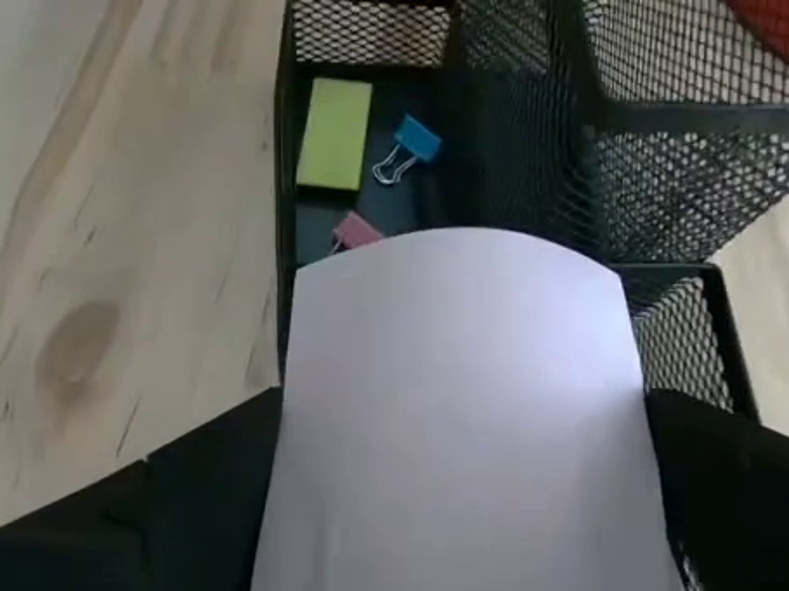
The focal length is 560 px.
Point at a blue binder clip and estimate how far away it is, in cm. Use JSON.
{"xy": [417, 139], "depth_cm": 19.4}
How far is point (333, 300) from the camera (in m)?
0.110
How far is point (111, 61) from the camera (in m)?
0.196
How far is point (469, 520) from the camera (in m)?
0.082
